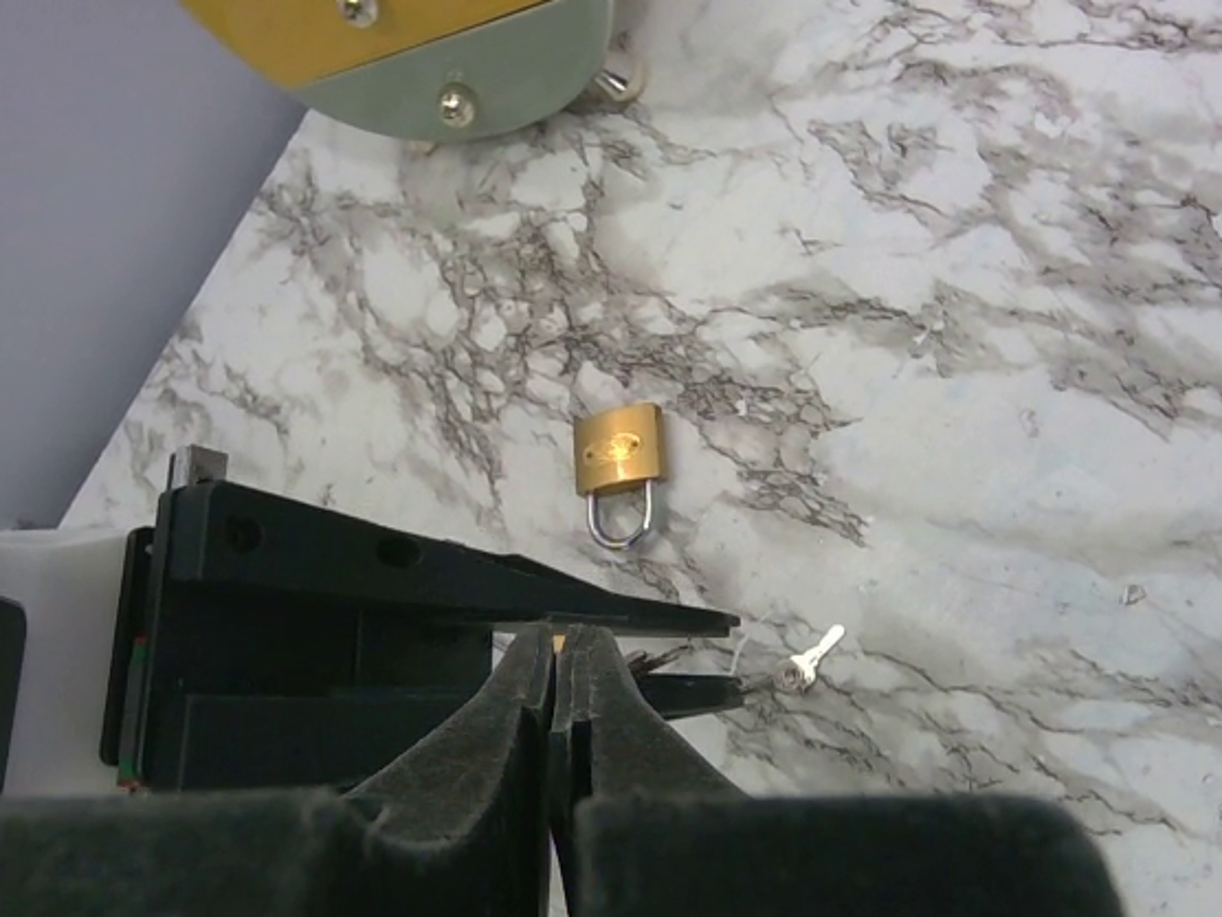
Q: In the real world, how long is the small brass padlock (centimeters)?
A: 7.0 cm
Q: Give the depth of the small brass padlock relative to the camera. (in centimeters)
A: 43.3 cm
